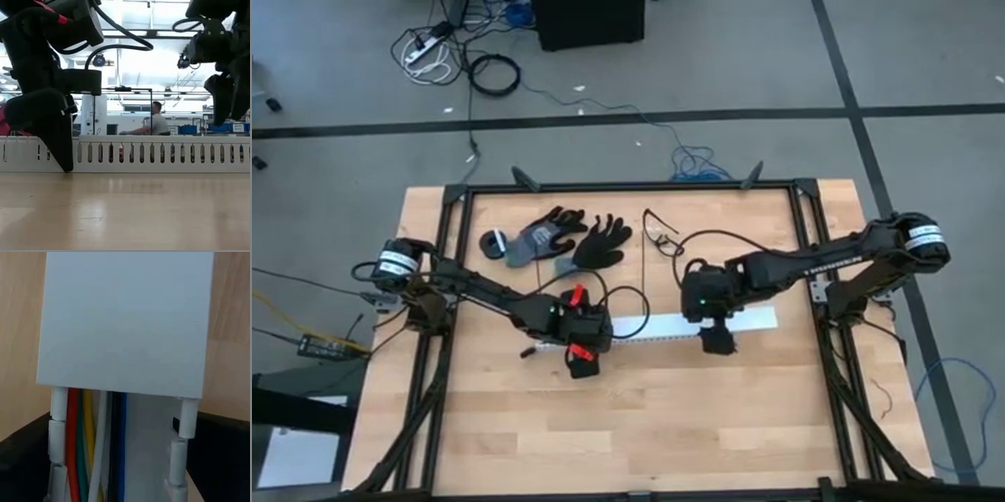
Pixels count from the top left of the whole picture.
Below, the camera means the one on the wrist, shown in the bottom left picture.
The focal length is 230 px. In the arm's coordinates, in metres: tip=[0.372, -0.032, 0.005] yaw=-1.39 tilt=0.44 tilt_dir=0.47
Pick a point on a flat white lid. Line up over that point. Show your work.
Flat white lid: pixel (126, 318)
Where the gripper would land: (117, 418)
Gap right in the picture ~ 0.005 m
Gap up in the picture ~ 0.035 m
Picture right, in the arm's axes = (cos(yaw), sin(yaw)) = (cos(-1.39), sin(-1.39)) = (0.180, -0.984)
Picture up, in the arm's axes = (-sin(yaw), cos(yaw)) = (0.984, 0.180)
Move = gap right * picture right + gap up * picture up = 0.005 * (0.180, -0.984) + 0.035 * (0.984, 0.180) = (0.035, 0.001) m
New position = tip + move = (0.372, -0.032) + (0.035, 0.001) = (0.407, -0.031) m
Distance to move = sqrt(0.035**2 + 0.001**2) = 0.035 m
Lined up before the move (within 0.02 m)? 0.035 >= 0.02, so no
